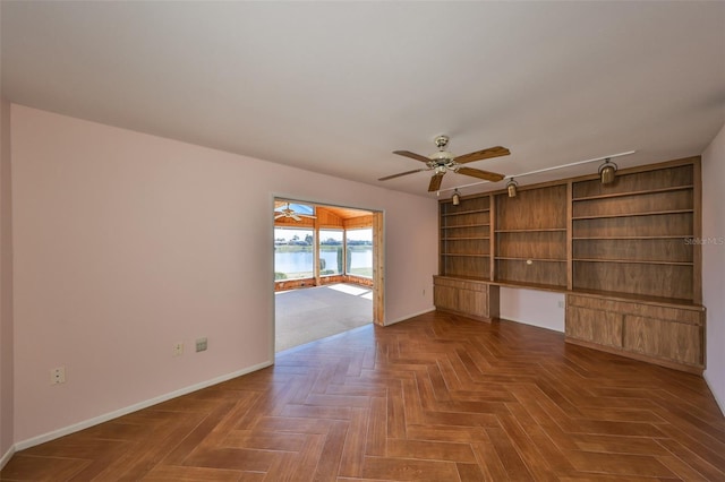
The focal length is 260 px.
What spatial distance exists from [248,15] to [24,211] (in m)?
2.22

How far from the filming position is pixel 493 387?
262 cm

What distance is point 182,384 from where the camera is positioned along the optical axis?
2.55 meters

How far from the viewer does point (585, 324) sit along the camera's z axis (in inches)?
141

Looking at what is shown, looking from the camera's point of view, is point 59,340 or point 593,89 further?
point 59,340

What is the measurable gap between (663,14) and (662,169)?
3.42 m

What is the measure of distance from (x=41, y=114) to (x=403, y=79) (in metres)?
2.65

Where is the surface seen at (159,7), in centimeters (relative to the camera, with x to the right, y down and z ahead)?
(-84, -97, 106)

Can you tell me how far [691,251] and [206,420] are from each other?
18.5ft

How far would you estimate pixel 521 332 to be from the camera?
4.21 metres

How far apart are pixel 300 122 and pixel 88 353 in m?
2.55

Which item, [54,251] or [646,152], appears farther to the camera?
[646,152]

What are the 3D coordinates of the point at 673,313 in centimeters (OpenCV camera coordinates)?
(354, 83, 293)

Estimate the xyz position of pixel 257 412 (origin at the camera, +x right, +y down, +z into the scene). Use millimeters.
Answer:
(-926, 1516, 2275)

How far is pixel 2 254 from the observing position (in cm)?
171

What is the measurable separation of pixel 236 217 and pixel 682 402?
4.70m

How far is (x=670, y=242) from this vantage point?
3326mm

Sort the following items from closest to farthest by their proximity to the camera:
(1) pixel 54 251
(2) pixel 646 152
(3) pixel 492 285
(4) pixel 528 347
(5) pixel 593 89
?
(5) pixel 593 89
(1) pixel 54 251
(2) pixel 646 152
(4) pixel 528 347
(3) pixel 492 285

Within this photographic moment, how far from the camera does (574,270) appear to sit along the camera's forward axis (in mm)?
4031

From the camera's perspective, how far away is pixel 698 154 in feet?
9.52

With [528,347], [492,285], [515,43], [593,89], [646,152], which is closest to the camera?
[515,43]

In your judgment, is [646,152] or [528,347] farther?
[528,347]

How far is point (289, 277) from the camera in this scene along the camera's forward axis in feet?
29.9
